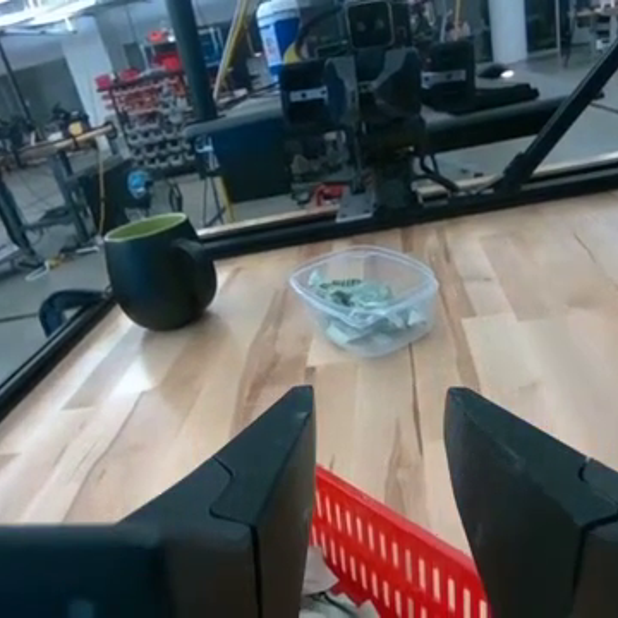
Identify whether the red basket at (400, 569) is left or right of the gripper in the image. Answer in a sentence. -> Relative to the gripper, the red basket at (400, 569) is on the right.
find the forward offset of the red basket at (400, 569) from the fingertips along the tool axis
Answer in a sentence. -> Along the tool axis, the red basket at (400, 569) sits beyond the tool tip by 8.2 centimetres.
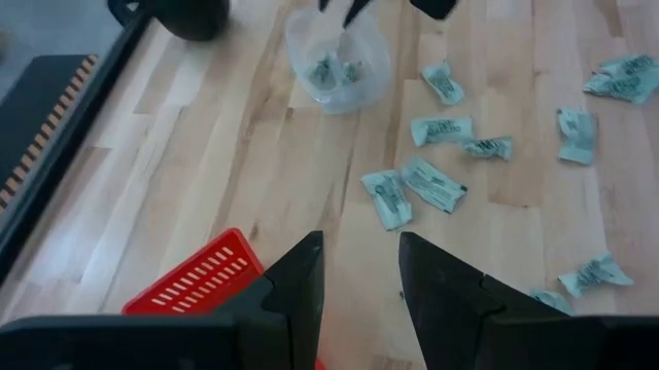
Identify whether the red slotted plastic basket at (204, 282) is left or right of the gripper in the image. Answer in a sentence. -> Relative to the gripper, the red slotted plastic basket at (204, 282) is on the left.
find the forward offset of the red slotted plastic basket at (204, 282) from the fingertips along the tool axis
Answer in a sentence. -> Along the tool axis, the red slotted plastic basket at (204, 282) sits beyond the tool tip by 15.0 centimetres.
